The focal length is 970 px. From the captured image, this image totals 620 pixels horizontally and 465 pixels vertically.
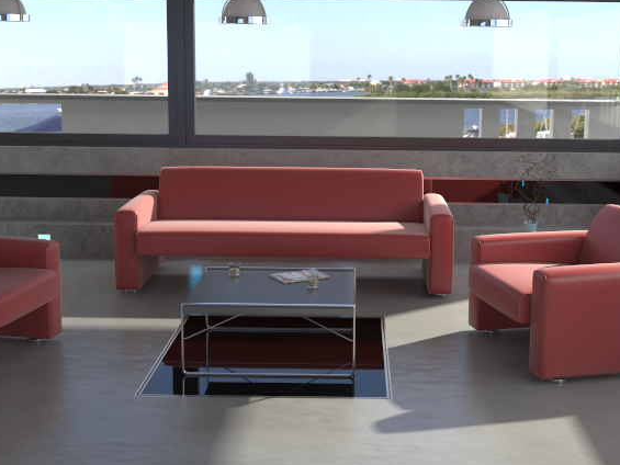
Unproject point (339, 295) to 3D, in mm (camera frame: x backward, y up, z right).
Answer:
(-5954, -383, 182)

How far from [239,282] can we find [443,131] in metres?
3.45

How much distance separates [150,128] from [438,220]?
3.15 metres

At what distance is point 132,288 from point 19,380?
76.3 inches

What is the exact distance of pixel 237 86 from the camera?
9.02 meters

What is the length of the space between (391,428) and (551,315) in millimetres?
1204

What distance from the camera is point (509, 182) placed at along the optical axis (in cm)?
892

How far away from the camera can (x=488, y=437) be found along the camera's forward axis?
16.1ft

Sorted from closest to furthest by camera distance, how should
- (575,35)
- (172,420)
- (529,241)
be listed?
(172,420) < (529,241) < (575,35)

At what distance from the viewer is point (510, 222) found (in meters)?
8.99

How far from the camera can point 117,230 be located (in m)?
7.51

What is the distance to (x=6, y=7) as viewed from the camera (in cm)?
716

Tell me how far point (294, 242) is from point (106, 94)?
2811mm

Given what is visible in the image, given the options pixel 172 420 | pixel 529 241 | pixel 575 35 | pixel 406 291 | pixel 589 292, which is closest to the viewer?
pixel 172 420

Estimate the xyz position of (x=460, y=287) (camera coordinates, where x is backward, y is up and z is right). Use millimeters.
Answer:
(-7835, -446, 1214)

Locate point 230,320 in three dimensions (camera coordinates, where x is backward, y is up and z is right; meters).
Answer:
(-6.93, -0.62, -0.55)

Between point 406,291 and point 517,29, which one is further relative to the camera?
point 517,29

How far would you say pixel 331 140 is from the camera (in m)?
9.02

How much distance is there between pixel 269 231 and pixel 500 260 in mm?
1858

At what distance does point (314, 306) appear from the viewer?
570 centimetres

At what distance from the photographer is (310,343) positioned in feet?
21.0

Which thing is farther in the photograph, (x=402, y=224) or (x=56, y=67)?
(x=56, y=67)

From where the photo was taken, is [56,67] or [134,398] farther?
[56,67]
